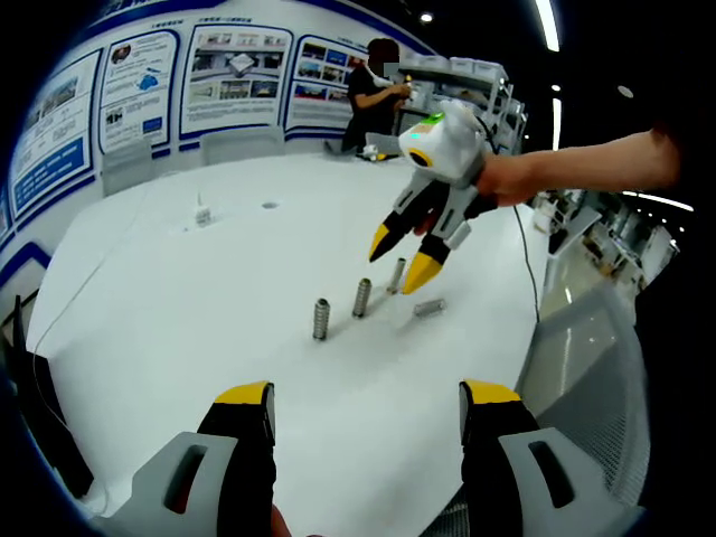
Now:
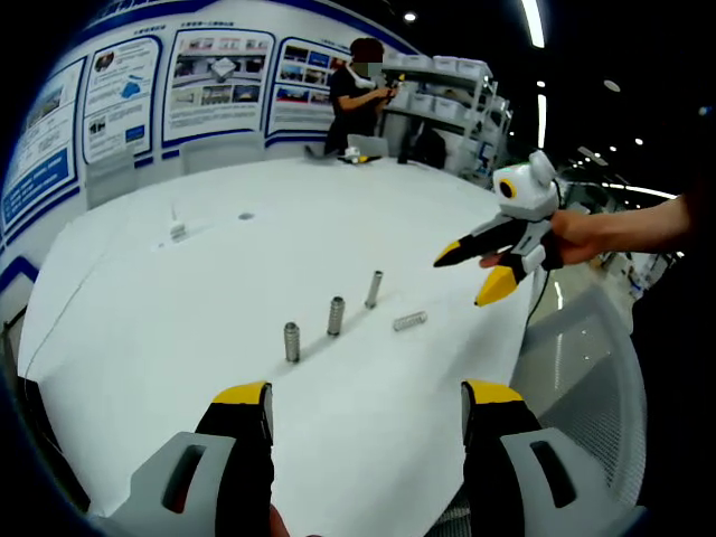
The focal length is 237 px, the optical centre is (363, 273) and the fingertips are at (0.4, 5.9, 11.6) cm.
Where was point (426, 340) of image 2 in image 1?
[445, 327]
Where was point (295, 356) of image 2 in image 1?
[322, 334]
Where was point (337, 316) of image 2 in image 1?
[363, 297]
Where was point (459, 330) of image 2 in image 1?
[476, 319]
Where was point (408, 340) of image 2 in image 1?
[428, 326]
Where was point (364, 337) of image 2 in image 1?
[387, 320]
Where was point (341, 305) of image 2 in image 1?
[368, 287]
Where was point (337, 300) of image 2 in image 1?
[365, 281]
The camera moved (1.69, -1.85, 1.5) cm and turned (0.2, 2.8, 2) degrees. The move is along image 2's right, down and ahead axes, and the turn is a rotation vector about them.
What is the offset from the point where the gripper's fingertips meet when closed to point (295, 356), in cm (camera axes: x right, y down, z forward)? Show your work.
Match in image 1: (322, 334)
Lens distortion: too large to triangulate
Depth ~ 23.5 cm
Right of the camera ~ -7.1 cm
Down from the camera ~ 8.8 cm
From the fingertips = (right, down, depth) - fingertips = (-7.1, 8.8, 23.5) - (0.4, 5.9, 11.6) = (-7.5, 2.9, 11.9) cm
Between the fingers? no
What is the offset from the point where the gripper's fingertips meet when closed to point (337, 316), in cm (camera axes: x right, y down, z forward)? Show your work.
Match in image 1: (363, 297)
Lens distortion: small
With the camera's turn undone = (363, 297) rotated by (-0.2, -2.8, -2) degrees = (352, 298)
Parallax in y = 298 - 316 = -18 px
Pixels from centre = 298 - 273 = 25 px
Depth = (focal length * move down - pixels from centre * move ahead) / parallax = (237 * (-1.85) - 25 * 1.5) / (-18) = (-438.45 - 37.5) / (-18) = -475.95 / (-18) = 26.4 cm
Right of the camera = (x - centre x) * depth / focal length = (337 - 363) * 26.4 / 237 = -2.9 cm
Down from the camera = (y - centre y) * depth / focal length = (316 - 273) * 26.4 / 237 = 4.8 cm
From the fingertips = (right, down, depth) - fingertips = (-2.9, 4.8, 26.4) - (0.4, 5.9, 11.6) = (-3.3, -1.1, 14.8) cm
Between the fingers? no
